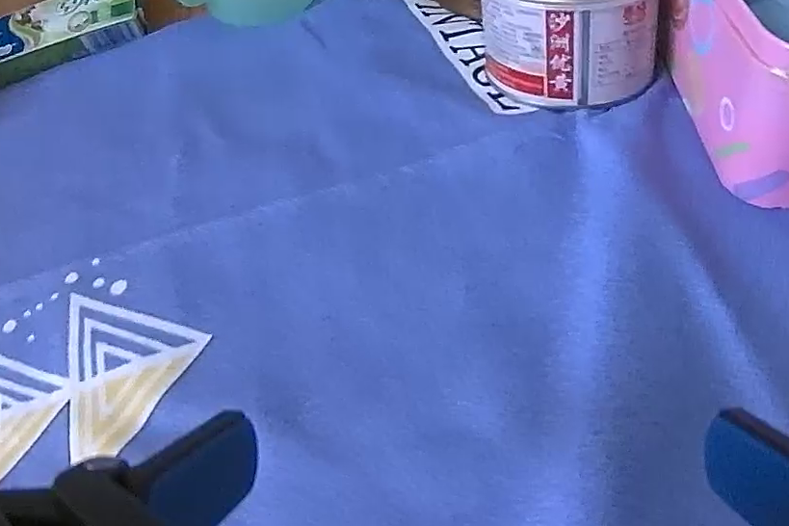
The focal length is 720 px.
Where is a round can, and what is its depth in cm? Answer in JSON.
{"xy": [571, 12], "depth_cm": 28.0}
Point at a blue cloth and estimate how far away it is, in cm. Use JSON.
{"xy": [481, 333], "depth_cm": 22.7}
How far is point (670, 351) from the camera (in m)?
0.214
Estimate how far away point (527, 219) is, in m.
0.262
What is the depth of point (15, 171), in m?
0.308
